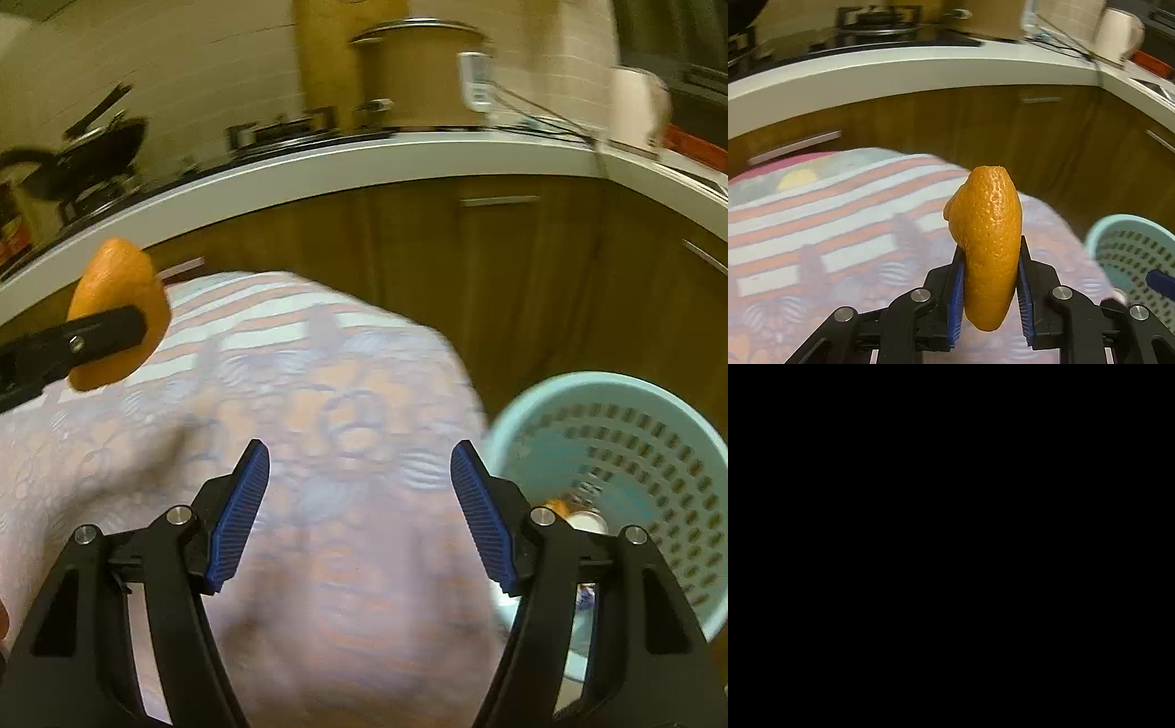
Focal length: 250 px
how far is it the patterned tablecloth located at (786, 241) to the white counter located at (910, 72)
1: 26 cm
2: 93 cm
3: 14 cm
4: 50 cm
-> 1: 26 cm
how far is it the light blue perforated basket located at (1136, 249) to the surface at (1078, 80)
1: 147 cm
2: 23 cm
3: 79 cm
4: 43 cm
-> 4: 43 cm
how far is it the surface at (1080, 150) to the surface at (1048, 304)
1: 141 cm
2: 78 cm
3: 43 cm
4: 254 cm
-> 2: 78 cm
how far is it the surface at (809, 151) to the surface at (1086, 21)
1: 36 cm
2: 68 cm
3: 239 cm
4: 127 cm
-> 4: 127 cm
